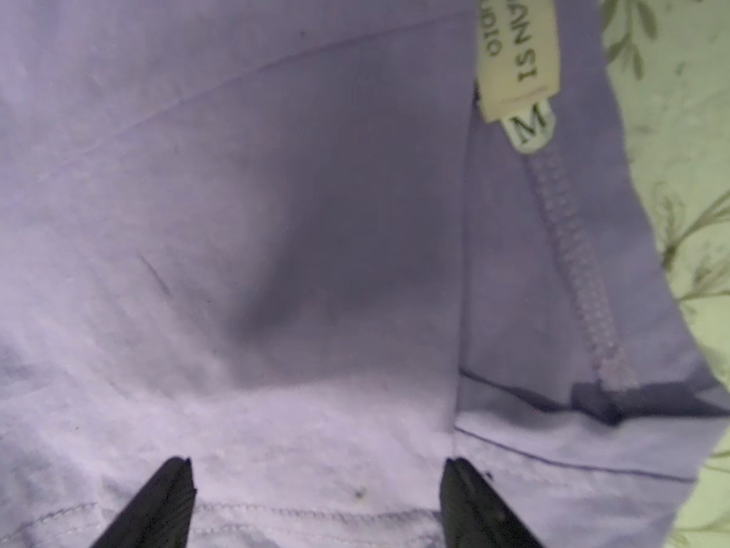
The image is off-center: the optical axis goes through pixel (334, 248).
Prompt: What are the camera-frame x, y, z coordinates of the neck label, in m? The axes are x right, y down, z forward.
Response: (0.038, -0.042, 0.080)

